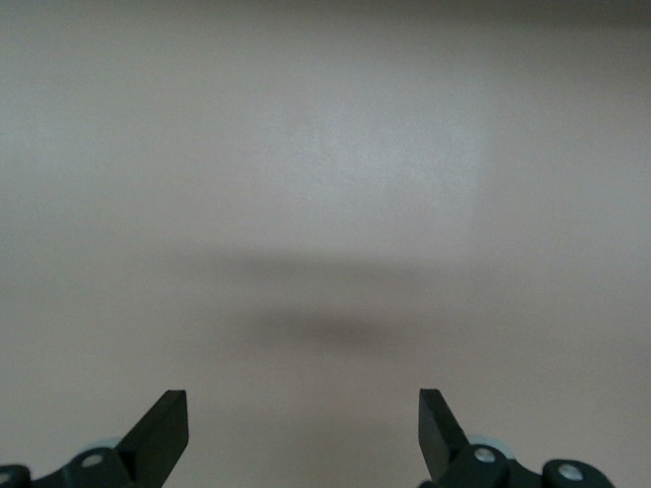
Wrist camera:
Query: camera to point 522,60 distance pls
I need it in centimetres.
Result: about 46.6 cm
Query: From where this photo was taken, how far away is point 552,348? I need it in centimetres.
Result: about 50.1 cm
Query: which is nearer, point 348,346 or point 152,434
Result: point 152,434
Query: What depth does the camera see point 217,222 at? I need it in centimetres.
Result: about 50.5 cm
